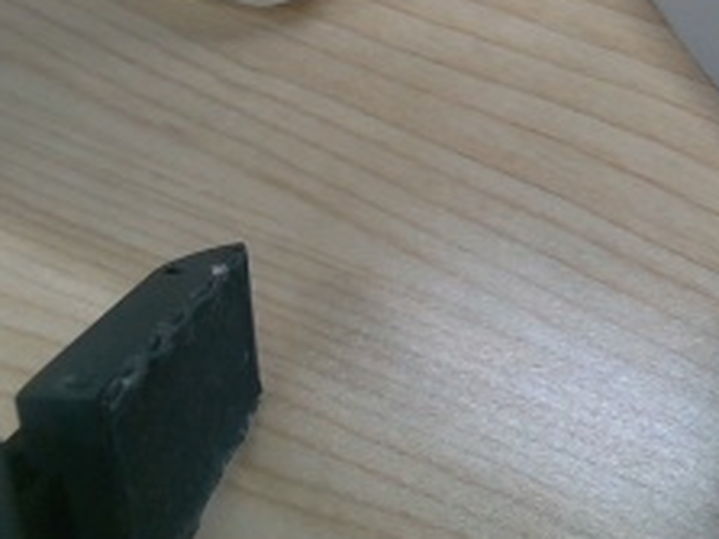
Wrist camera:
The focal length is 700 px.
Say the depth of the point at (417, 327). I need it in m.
Approximately 0.109 m.
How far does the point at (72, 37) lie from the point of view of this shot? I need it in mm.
Approximately 146 mm.
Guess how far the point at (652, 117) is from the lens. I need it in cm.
Approximately 12.0 cm.
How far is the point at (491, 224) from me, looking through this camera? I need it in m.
Approximately 0.115 m.
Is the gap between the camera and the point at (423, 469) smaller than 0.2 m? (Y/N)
Y.
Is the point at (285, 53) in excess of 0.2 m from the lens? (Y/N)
N.
